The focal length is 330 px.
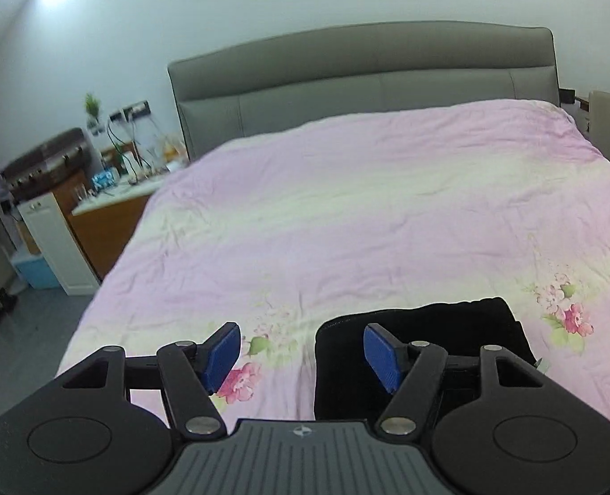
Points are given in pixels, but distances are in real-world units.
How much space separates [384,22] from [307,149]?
0.837m

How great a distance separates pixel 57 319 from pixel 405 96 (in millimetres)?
2340

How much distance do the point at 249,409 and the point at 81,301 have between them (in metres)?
1.917

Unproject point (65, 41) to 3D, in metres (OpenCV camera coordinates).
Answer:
(-1.482, -1.287, 1.348)

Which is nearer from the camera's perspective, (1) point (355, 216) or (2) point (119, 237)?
(1) point (355, 216)

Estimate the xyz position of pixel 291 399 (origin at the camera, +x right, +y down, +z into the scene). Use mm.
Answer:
(-19, 216, 436)

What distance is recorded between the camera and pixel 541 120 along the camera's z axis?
101.5 centimetres

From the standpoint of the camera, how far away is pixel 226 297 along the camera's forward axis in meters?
0.646

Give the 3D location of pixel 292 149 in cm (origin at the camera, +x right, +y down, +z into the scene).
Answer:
(-4.1, -33.1, 108.4)

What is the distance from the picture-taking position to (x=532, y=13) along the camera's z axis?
1126 mm

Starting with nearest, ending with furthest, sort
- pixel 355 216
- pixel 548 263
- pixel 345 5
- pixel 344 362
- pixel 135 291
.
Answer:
pixel 344 362
pixel 548 263
pixel 135 291
pixel 355 216
pixel 345 5

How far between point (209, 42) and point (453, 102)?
1230 millimetres

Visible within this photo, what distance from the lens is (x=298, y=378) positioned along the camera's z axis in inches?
18.32

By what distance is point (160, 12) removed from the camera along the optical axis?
1.323 metres

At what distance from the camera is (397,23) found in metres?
1.233

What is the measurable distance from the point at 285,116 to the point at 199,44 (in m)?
0.661

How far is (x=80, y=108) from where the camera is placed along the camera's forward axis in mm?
1589

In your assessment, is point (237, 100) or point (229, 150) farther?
point (237, 100)

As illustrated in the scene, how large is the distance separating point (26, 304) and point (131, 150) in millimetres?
1521

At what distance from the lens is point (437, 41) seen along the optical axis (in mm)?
1222

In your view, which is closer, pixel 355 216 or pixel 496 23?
pixel 355 216

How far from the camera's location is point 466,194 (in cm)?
79.3

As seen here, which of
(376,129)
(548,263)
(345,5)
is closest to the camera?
(548,263)
